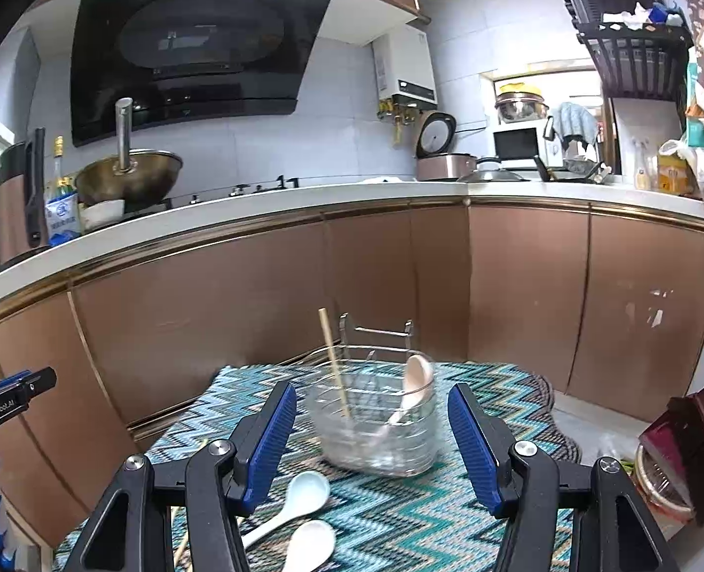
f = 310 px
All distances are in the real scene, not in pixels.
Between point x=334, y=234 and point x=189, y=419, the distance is 19.9 in.
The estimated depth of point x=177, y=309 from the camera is 20.6 in.
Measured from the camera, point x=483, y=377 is 17.9 in away.
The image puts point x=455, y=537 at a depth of 8.0 in.
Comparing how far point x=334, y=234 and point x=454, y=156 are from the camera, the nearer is point x=334, y=234.
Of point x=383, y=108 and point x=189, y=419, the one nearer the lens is point x=189, y=419.
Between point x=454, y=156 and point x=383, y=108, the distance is 17.4 in.
